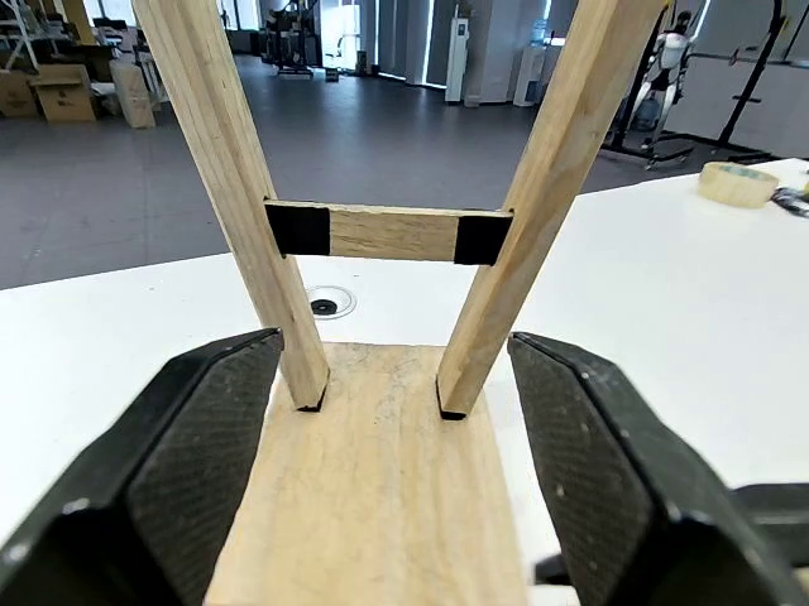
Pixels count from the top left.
<question>i wonder if the flat crossbar @ [391, 234] is wider than 1 centimetre
Write 1 for yes and 0 for no.</question>
<answer>1</answer>
<question>The straight leg @ [229, 166] or the small round grommet @ [325, 307], farther from camera? Use a full sentence.</question>
<answer>Between the straight leg @ [229, 166] and the small round grommet @ [325, 307], the object deeper in the scene is the small round grommet.</answer>
<question>The flat crossbar @ [391, 234] or the slanted leg @ [556, 166]: which one is farther away from the camera? Use a full sentence.</question>
<answer>For the flat crossbar @ [391, 234] versus the slanted leg @ [556, 166], the deeper object is the flat crossbar.</answer>
<question>So how long's the flat crossbar @ [391, 234]? Use a full sentence.</question>
<answer>At full length, the flat crossbar @ [391, 234] measures close to 9.6 centimetres.</answer>
<question>Depth reading at the seat board @ [368, 417]? Tell me briefly.</question>
<answer>The seat board @ [368, 417] is at a depth of 22.0 centimetres.</answer>
